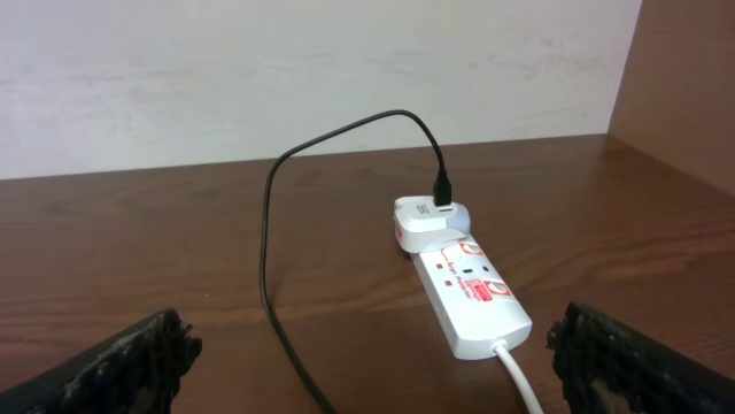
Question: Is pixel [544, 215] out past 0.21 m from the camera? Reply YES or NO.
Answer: YES

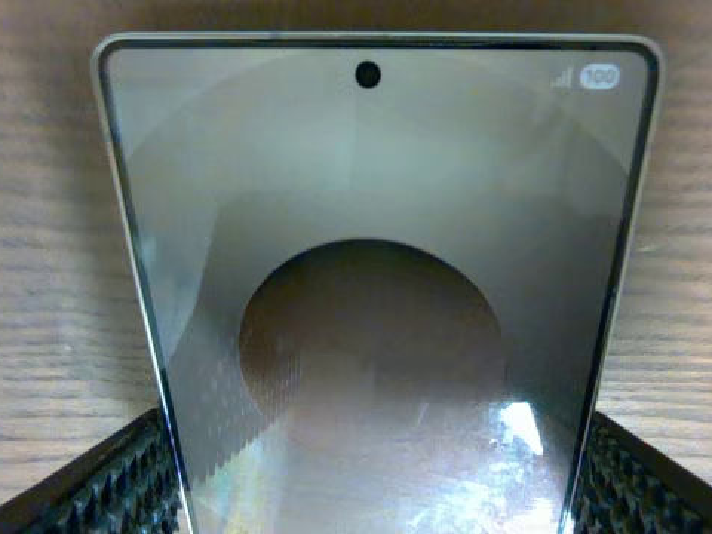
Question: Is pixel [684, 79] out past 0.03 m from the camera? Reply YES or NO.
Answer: YES

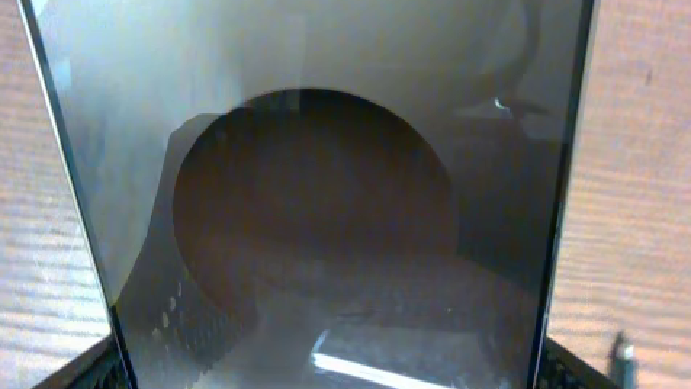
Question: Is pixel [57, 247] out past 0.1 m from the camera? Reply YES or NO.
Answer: YES

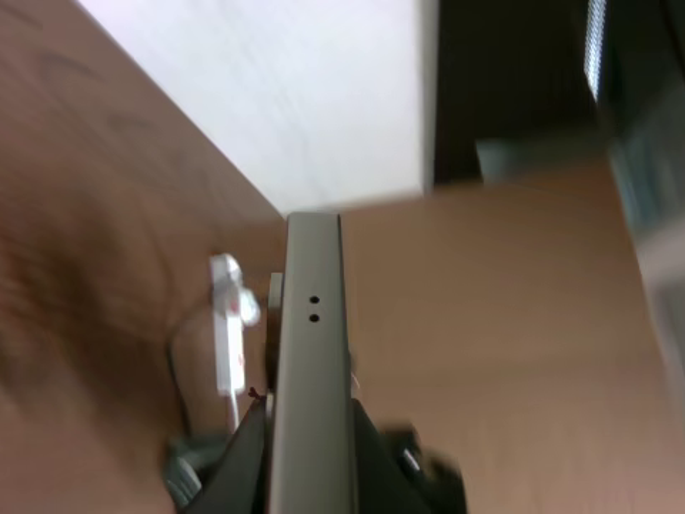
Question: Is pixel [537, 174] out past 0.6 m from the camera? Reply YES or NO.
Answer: YES

